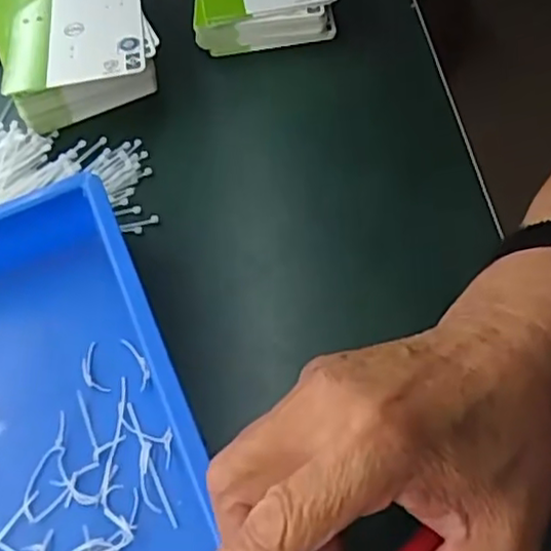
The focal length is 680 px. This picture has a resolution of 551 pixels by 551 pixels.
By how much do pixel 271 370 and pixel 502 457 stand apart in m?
0.170

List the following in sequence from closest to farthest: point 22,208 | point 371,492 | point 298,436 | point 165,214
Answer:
point 371,492
point 298,436
point 22,208
point 165,214

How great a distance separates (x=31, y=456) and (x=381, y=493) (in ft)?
0.669

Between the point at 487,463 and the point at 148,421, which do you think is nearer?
the point at 487,463

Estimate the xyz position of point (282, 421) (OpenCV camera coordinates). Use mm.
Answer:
(2, 51, 249)

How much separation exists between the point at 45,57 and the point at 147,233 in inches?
6.11

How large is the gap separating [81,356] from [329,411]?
0.189 m

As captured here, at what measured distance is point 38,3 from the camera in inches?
19.98

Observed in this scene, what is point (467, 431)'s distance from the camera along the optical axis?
0.759ft

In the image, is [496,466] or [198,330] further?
[198,330]

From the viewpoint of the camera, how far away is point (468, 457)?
22.8cm

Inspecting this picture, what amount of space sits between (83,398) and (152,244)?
108 mm

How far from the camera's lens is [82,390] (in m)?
0.365

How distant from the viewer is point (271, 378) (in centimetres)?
38.4

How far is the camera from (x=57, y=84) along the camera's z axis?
454 millimetres

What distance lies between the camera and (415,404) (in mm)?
229

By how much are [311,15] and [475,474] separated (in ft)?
1.229

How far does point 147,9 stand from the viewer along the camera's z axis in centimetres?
49.9

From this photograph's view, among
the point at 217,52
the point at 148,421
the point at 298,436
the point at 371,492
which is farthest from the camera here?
the point at 217,52

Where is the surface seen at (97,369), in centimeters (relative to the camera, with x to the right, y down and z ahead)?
(-9.6, 5.0, 37.5)

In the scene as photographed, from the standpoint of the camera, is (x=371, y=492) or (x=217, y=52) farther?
(x=217, y=52)

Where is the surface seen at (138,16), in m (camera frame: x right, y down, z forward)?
(-0.101, -0.189, 0.483)

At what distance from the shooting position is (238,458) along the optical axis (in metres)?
0.246
